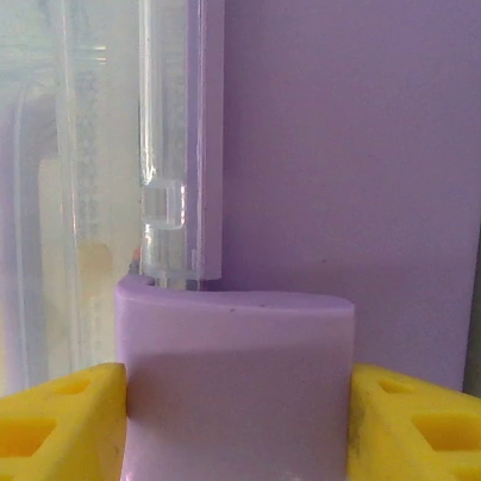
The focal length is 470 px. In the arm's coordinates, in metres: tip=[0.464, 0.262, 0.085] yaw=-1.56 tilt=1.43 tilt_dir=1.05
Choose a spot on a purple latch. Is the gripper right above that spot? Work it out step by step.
Purple latch: pixel (232, 372)
Going straight down, the gripper lands at: (235, 386)
Offset right in the image ≈ 0.008 m
Offset up in the image ≈ 0.005 m
Image right, in the arm's axes = (cos(yaw), sin(yaw)) = (cos(-1.56), sin(-1.56)) = (0.011, -1.000)
Image up, in the arm's axes = (-sin(yaw), cos(yaw)) = (1.000, 0.011)
Move = offset right × image right + offset up × image up = 0.008 × (0.011, -1.000) + 0.005 × (1.000, 0.011) = (0.005, -0.008) m
Goal = tip + move = (0.464, 0.262) + (0.005, -0.008) = (0.469, 0.254) m
Length of the move = √(0.005² + (-0.008)²) = 0.009 m
Lined up (within 0.02 m)? 0.009 < 0.02, so yes
